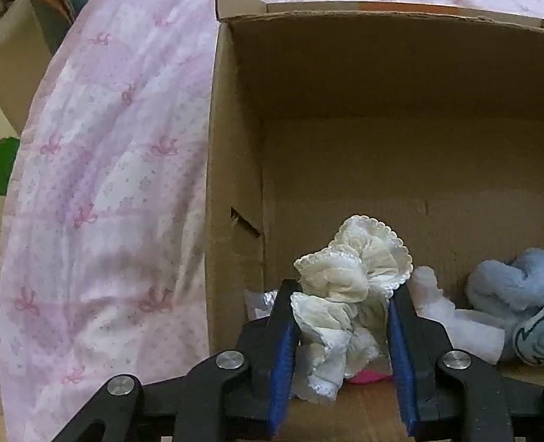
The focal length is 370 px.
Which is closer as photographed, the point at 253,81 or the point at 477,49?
the point at 477,49

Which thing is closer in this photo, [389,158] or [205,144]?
[389,158]

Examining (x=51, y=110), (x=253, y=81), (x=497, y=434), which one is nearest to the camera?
(x=497, y=434)

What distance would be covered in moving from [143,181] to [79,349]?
14.2cm

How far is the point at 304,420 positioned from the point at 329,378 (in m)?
0.058

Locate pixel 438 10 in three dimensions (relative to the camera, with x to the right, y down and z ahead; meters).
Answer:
(0.152, -0.202, 0.283)

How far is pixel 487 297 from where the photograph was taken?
0.186 metres

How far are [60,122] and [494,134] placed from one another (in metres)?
0.366

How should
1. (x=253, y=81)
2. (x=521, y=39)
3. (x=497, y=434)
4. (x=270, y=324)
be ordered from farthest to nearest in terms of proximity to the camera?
(x=253, y=81)
(x=521, y=39)
(x=270, y=324)
(x=497, y=434)

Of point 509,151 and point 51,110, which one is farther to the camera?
point 51,110

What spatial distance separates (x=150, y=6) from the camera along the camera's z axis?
37.9cm

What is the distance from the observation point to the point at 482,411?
0.190ft

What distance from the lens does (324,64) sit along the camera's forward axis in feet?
0.598

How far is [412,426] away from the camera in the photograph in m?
0.066

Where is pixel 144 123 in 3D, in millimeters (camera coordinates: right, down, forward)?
(-121, -87, 319)

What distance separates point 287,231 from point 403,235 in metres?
0.074

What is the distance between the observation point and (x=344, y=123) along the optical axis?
0.798 feet

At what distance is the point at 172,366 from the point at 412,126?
0.224m

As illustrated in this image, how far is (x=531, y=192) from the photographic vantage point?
215 millimetres

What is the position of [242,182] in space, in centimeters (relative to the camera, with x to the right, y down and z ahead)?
(-1.5, -1.9, 18.4)

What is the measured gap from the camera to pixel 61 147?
28.2 centimetres

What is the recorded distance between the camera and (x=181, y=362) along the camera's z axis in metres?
0.213

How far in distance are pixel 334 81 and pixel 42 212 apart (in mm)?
250
